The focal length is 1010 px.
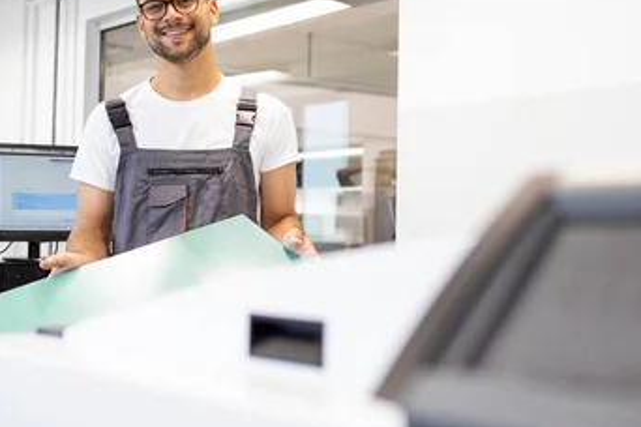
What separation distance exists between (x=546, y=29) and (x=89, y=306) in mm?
1945

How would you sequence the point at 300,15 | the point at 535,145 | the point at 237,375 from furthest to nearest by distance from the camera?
the point at 300,15 → the point at 535,145 → the point at 237,375

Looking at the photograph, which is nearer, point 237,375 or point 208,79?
point 237,375

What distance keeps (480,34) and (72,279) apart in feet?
6.70

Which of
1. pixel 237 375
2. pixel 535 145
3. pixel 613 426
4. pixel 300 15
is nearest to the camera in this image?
pixel 613 426

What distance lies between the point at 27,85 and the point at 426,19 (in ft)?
8.56

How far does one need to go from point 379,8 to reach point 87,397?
359cm

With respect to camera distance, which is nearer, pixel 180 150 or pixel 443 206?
pixel 180 150

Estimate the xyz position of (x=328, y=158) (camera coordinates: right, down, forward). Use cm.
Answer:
(4, -26, 478)

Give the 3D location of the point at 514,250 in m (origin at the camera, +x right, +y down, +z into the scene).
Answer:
(0.06, 0.01, 0.32)

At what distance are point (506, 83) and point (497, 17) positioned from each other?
7.3 inches

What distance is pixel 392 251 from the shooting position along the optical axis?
18.7 inches

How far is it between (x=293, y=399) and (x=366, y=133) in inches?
179

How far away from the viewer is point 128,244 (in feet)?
6.30

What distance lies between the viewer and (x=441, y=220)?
2.85m

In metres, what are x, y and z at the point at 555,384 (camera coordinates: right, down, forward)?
(0.06, 0.05, 0.28)

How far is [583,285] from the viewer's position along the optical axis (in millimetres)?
295

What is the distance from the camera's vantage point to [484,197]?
2670 mm

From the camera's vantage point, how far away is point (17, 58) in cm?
498

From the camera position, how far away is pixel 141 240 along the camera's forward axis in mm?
1907

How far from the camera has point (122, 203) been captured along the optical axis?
1884mm

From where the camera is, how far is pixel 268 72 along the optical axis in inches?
211

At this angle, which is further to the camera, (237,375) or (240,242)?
(240,242)
